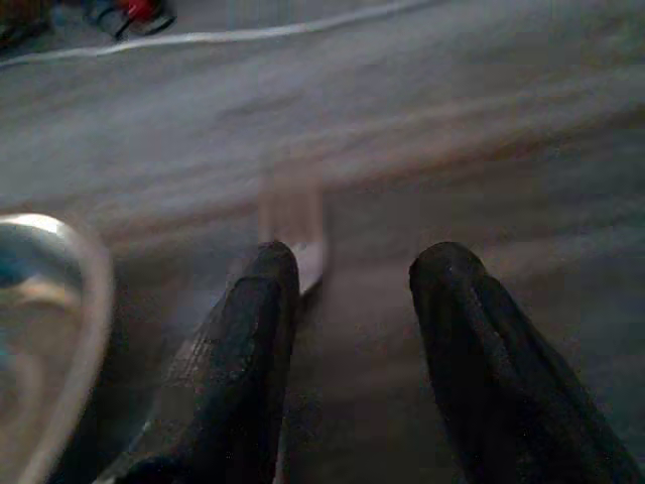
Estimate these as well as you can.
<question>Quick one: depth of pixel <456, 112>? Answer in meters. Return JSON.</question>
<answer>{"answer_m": 0.156}</answer>
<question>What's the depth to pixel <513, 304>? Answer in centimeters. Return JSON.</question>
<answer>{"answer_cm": 7.4}</answer>
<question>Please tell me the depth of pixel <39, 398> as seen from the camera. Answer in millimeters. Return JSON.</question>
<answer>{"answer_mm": 110}</answer>
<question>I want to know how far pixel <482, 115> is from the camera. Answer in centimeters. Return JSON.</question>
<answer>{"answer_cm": 15.1}</answer>
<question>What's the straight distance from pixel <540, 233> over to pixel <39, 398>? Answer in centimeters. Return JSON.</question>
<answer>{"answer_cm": 14.5}</answer>
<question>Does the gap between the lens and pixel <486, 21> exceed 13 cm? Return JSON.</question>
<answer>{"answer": true}</answer>
